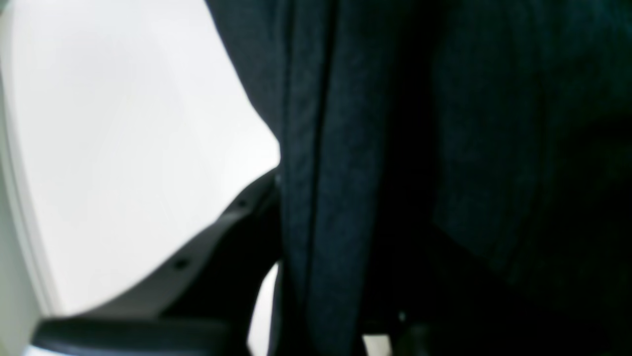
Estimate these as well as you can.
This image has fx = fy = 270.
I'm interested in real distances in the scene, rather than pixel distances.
Query: How far apart, point to point, are pixel x=121, y=71 and pixel x=93, y=103? No need to be exact.
Result: 50 mm
Query: Estimate how far from the lens pixel x=93, y=103 is. No need to be exact.
Result: 214 mm
Query: Work out how far pixel x=124, y=163 is from the camera's viewpoint. No need to be exact.
Result: 215 mm
Query: Estimate the true distance between pixel x=101, y=172 and pixel x=151, y=207. No need to be exact.
Result: 68 mm
Query: Please give distance of pixel x=67, y=55 from pixel x=163, y=33. No need to be exact.
Result: 123 mm
Query: Which is at less depth: pixel x=163, y=33 or pixel x=121, y=71?
Result: pixel x=163, y=33
Query: Let me know the depth of pixel x=67, y=55. No need to be exact.
Result: 215 mm
